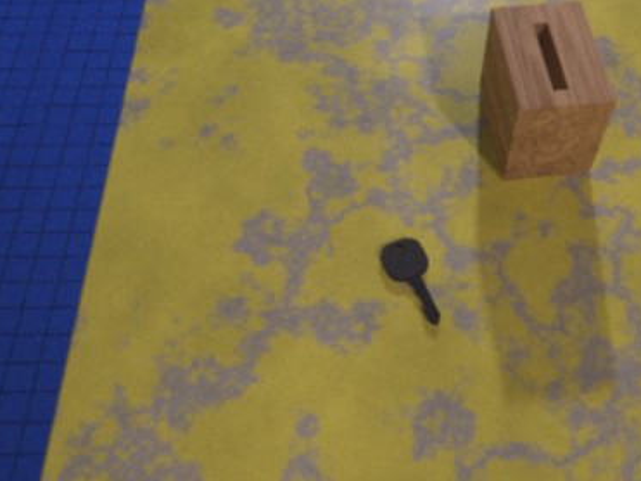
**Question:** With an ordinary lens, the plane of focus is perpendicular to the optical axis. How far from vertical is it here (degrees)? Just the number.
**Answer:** 58

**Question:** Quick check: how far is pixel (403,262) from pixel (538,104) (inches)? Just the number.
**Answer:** 3.8

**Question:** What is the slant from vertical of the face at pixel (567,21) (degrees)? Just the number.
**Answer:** 90

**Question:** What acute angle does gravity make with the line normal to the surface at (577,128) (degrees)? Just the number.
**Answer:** 90

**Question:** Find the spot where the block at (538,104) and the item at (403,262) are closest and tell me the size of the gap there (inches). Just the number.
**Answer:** 2.3

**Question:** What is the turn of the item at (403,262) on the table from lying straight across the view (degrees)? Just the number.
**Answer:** 70

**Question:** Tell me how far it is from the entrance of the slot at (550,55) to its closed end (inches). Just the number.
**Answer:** 0.5

